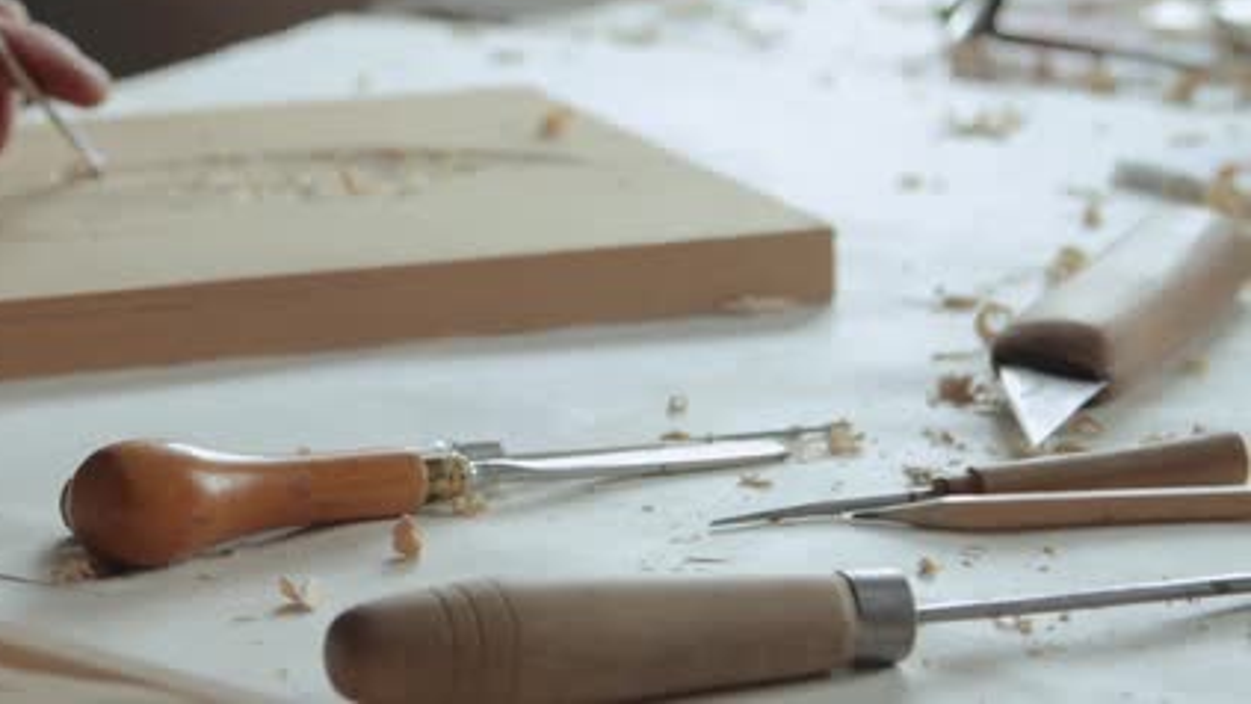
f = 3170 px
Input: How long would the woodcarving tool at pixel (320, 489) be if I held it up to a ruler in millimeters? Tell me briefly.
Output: Around 170 mm long.
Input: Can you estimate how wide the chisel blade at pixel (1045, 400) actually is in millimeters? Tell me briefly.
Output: roughly 19 mm
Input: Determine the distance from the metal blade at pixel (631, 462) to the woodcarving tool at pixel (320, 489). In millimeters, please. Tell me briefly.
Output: Looks like 85 mm.
